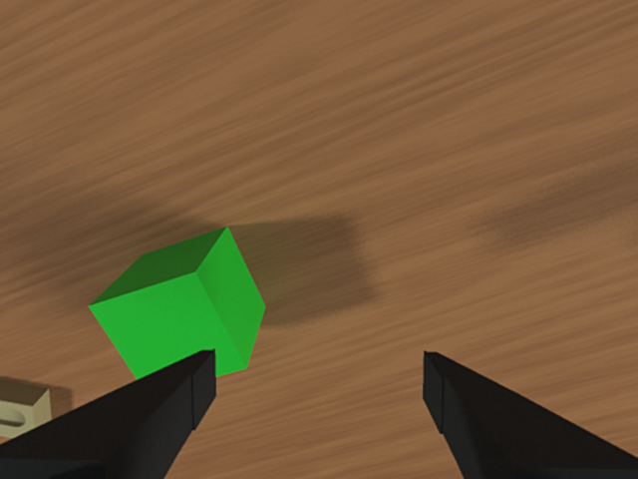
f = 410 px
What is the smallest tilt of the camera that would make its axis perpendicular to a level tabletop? 23 degrees
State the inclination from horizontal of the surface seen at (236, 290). 90 degrees
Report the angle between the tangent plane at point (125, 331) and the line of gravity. 90 degrees
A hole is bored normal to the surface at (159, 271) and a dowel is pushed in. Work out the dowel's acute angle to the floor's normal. 90 degrees
